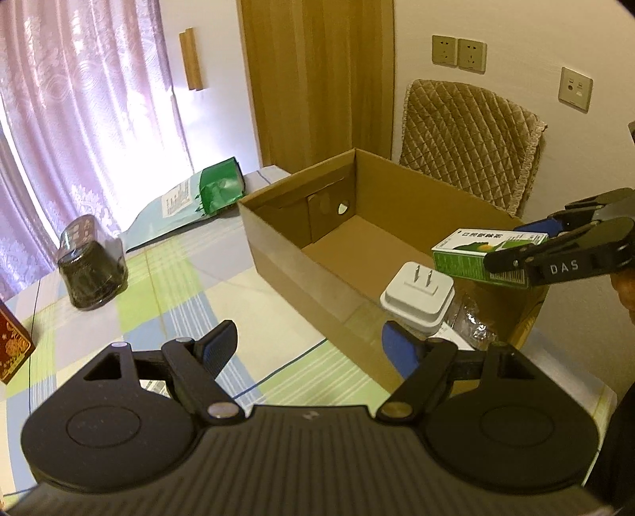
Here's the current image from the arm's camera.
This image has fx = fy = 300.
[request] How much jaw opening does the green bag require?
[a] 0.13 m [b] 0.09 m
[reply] b
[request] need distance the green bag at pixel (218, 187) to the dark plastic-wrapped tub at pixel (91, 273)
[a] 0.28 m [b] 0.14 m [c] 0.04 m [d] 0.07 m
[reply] a
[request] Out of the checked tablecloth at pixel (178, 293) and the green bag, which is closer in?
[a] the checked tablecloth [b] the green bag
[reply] a
